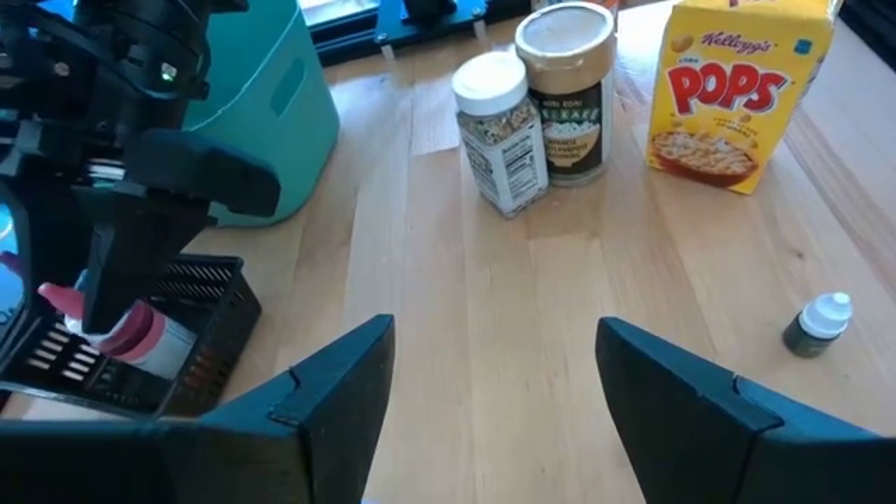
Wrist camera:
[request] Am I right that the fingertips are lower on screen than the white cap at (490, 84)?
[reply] yes
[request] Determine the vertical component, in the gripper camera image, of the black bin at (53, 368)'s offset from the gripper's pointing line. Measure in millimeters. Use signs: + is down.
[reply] 135
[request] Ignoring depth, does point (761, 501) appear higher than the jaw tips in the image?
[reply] no
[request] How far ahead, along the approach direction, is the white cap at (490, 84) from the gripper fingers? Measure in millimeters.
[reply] 187
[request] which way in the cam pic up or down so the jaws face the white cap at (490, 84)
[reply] up
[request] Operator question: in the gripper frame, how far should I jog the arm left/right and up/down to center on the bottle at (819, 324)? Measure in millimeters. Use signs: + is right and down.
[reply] (167, 49)
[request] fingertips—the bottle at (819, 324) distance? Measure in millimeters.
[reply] 198
